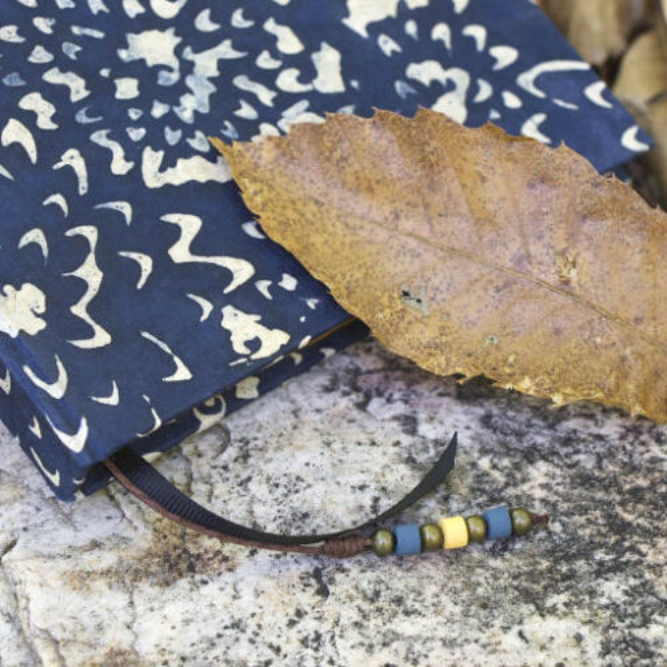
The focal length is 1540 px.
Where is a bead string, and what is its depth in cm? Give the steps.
Location: (455, 531)
Endpoints: (370, 546), (547, 515)
Apparent size = sqrt((547 - 370)**2 + (546 - 515)**2) = 180 px
Real size ~ 4.0 cm
Distance = focal length * real size / apparent size = 1540 * 4.0 / 180 = 34.2 cm
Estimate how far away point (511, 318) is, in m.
0.36
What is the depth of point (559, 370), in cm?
35.9
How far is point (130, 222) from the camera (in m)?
0.37
